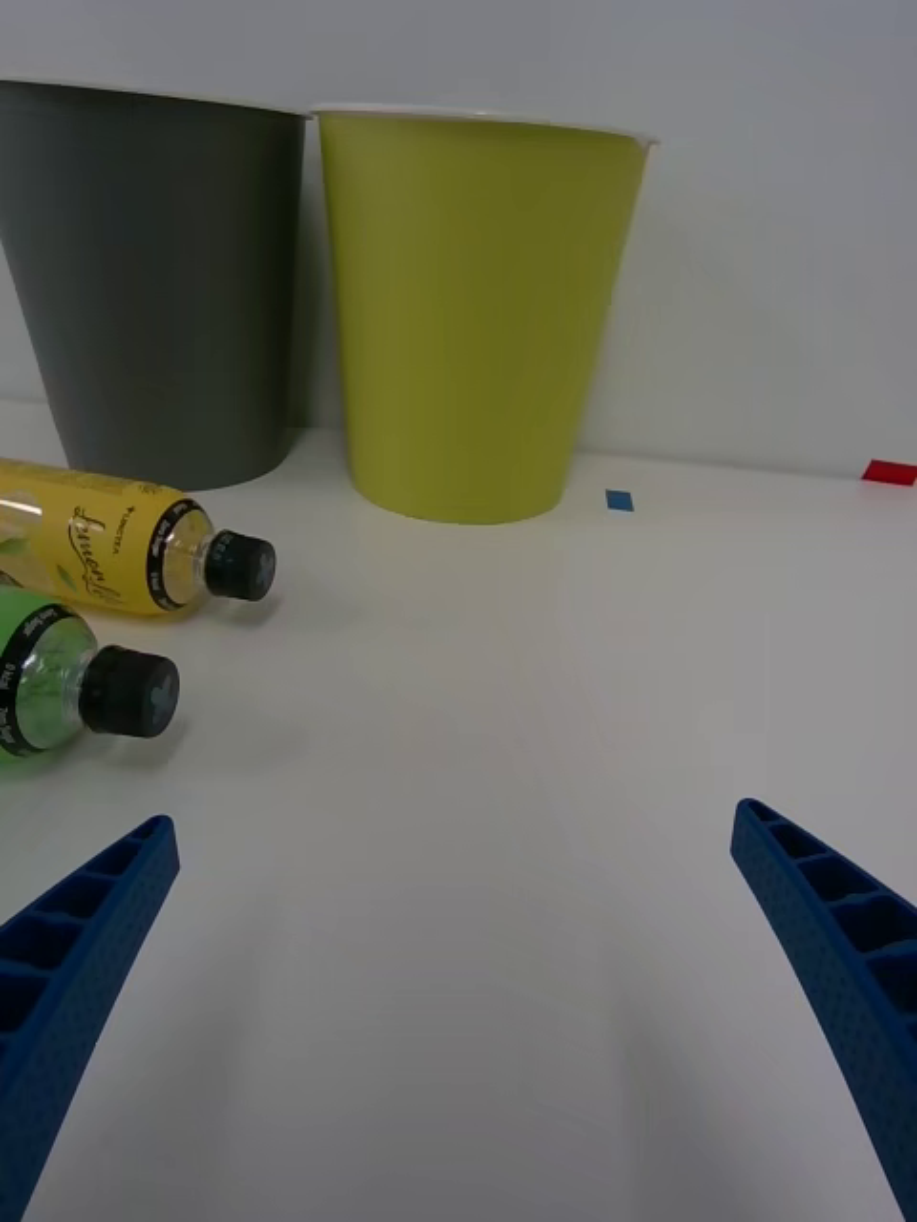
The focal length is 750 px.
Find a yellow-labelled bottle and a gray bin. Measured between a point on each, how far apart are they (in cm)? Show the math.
Yellow-labelled bottle: at (77, 537), depth: about 34.0 cm
Gray bin: at (153, 281), depth: about 42.9 cm
Difference in the image plane: about 15.7 cm
Depth difference = 42.9 - 34.0 = 8.9 cm
Distance = sqrt(difference in the image plane^2 + depth difference^2) = sqrt(15.7^2 + 8.9^2) = 18.0 cm
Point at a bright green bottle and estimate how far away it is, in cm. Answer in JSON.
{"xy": [52, 673], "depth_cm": 25.8}
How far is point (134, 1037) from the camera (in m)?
0.20
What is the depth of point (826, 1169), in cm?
18.4
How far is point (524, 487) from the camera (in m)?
0.50
